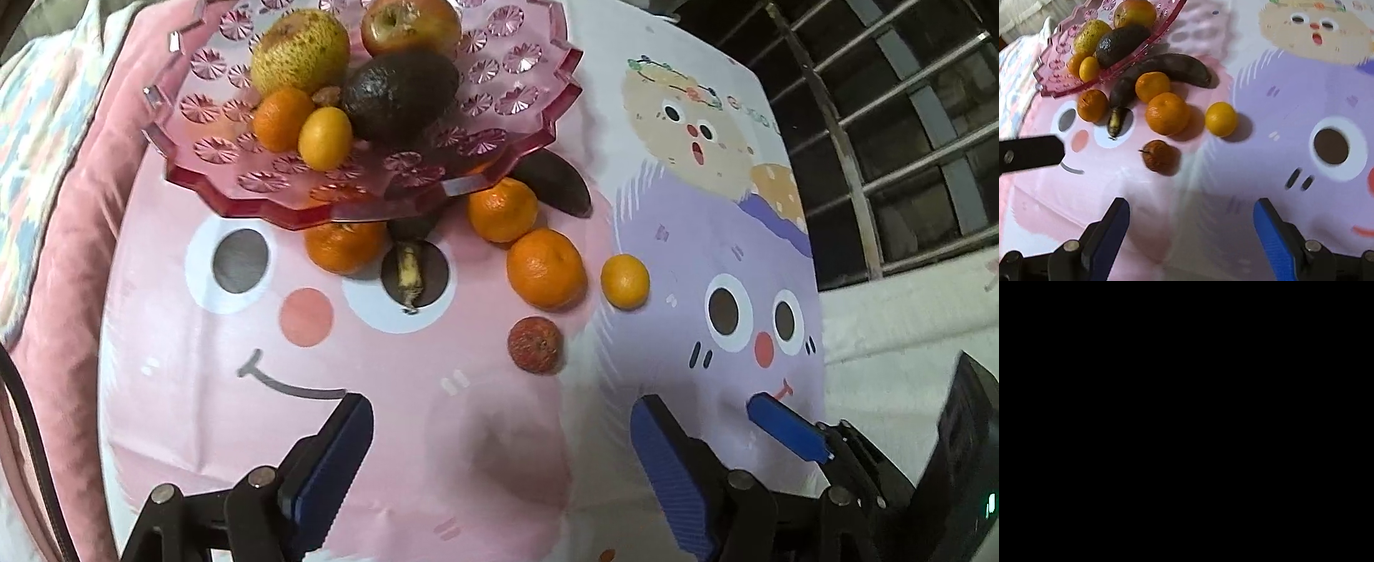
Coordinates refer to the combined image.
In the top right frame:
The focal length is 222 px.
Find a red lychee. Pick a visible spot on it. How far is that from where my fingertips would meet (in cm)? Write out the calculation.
Where the fingertips would meet: pixel (1193, 203), depth ≈ 12.9 cm
Red lychee: pixel (1159, 155), depth ≈ 21.4 cm
Ahead = object depth − fingertip depth = 21.4 − 12.9 = 8.5 cm
Right of the fingertips ≈ -3.2 cm
Down from the fingertips ≈ -2.4 cm
Total distance = √(ahead² + right² + down²) = √(8.5² + (-3.2)² + (-2.4)²) = 9.4 cm
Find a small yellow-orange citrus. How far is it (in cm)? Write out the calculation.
Pixel: (1220, 118)
Opposite edges: (1208, 107), (1233, 132)
Apparent size = √((1233 − 1208)² + (132 − 107)²) = 35 px
True size ≈ 3.4 cm
Distance from the camera = focal length × true size ÷ apparent size = 222 × 3.4 ÷ 35 = 21.6 cm
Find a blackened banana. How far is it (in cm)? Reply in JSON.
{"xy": [1153, 67], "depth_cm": 25.6}
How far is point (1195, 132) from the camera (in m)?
0.237
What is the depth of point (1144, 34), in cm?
28.0
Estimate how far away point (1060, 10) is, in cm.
122.4
